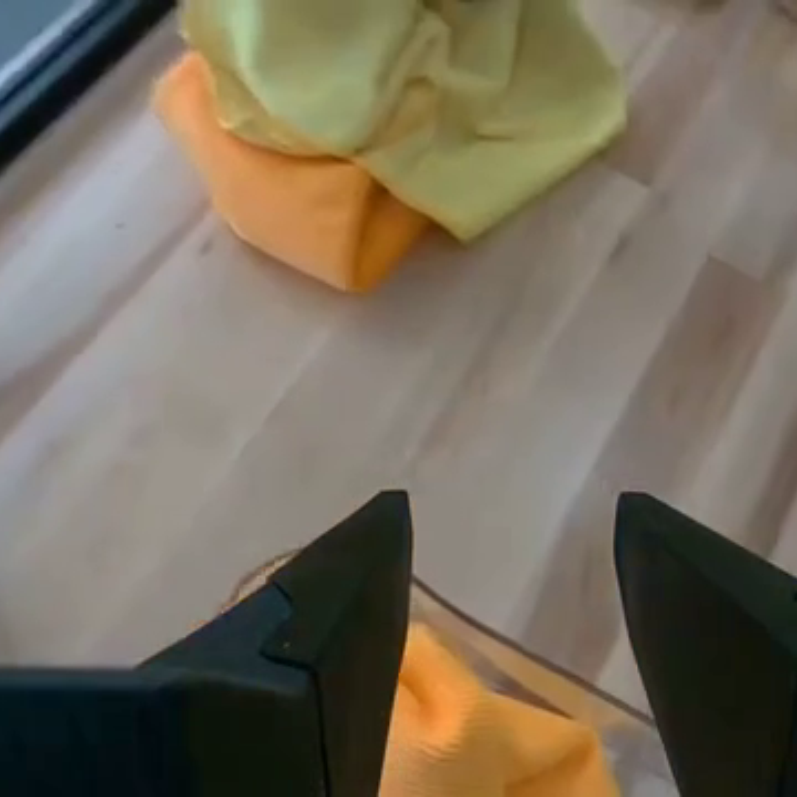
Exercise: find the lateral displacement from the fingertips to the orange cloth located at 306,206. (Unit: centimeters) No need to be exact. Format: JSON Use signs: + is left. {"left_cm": 8}
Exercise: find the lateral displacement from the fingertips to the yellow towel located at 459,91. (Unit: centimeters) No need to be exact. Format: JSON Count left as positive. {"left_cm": 1}
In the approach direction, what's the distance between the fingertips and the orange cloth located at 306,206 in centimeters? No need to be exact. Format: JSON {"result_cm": 23}
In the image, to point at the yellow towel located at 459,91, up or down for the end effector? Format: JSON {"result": "up"}
